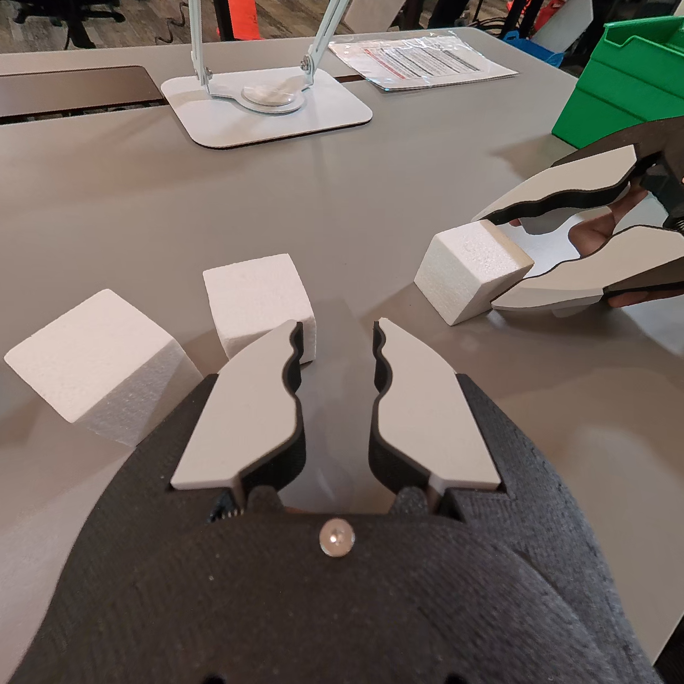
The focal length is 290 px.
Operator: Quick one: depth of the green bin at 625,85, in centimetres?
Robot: Around 31.9 centimetres
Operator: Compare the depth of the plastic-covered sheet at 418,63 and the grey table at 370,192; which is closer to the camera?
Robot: The grey table
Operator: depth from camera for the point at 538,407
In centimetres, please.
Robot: Around 19.0 centimetres
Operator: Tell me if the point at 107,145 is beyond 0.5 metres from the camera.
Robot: No
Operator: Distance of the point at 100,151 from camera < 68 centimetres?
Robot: Yes
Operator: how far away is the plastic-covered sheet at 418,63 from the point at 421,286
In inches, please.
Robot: Around 19.8 inches
